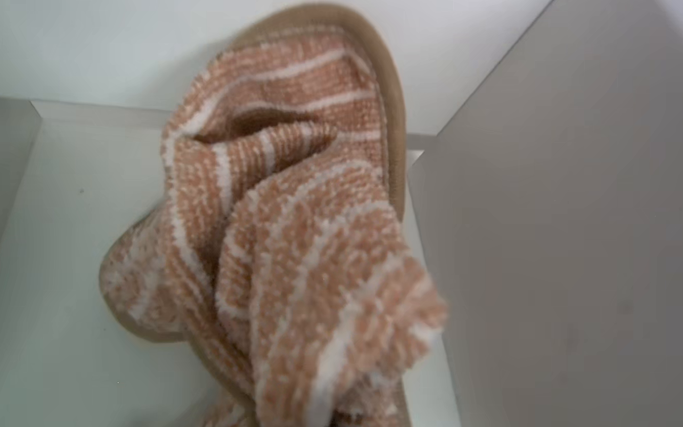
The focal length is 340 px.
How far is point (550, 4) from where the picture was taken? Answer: about 9.9 cm
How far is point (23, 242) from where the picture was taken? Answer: about 11.6 cm
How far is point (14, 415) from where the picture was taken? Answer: about 10.4 cm
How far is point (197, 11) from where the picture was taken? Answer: about 9.2 cm
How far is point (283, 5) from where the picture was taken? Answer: about 9.2 cm
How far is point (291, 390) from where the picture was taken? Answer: about 7.3 cm
